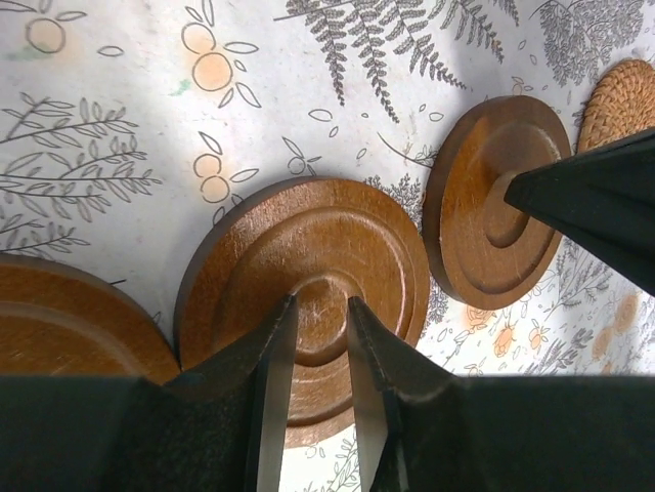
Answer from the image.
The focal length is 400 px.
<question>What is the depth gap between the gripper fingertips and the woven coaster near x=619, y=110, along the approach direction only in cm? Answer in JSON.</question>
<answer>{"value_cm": 14.7}</answer>
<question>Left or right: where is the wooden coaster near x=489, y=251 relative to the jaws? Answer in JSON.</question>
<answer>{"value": "right"}</answer>
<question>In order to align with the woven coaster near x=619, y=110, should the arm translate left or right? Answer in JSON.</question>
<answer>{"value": "right"}</answer>
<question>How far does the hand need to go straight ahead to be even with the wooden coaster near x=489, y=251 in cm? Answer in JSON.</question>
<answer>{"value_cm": 5.0}</answer>
